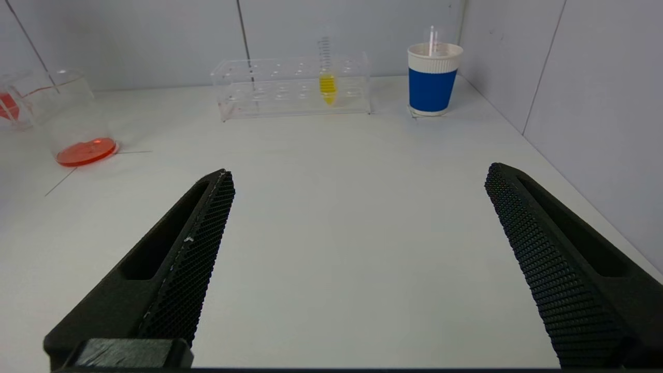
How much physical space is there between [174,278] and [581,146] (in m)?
0.41

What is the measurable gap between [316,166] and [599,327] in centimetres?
35.9

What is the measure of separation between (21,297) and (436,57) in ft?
1.66

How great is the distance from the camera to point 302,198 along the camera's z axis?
0.36m

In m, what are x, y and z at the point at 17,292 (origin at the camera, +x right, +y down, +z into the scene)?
(-0.263, 0.084, 0.278)

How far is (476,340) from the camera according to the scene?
0.23 metres

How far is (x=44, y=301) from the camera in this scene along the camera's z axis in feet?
0.89

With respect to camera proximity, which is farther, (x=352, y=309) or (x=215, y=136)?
(x=215, y=136)

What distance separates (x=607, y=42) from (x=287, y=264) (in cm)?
35.6

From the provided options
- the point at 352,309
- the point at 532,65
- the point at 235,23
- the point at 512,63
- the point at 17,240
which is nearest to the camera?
the point at 352,309

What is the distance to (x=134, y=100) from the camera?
62.8 centimetres

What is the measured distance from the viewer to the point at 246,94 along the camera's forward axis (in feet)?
1.75

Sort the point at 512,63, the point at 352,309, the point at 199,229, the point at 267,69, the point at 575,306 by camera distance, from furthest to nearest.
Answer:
the point at 267,69
the point at 512,63
the point at 352,309
the point at 199,229
the point at 575,306

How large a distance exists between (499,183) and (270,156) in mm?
356

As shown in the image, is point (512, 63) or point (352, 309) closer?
point (352, 309)

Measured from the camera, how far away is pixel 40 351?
235 mm

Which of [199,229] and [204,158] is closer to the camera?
[199,229]

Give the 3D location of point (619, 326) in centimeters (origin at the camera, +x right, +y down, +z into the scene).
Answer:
(5.4, 2.5, 6.3)

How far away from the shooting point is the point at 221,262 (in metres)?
0.30

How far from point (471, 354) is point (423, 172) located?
21.6 centimetres

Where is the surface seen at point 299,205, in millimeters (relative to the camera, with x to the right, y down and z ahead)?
(-37, 16, 354)

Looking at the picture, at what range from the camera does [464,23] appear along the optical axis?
0.62 metres

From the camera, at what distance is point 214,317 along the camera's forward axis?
0.25m
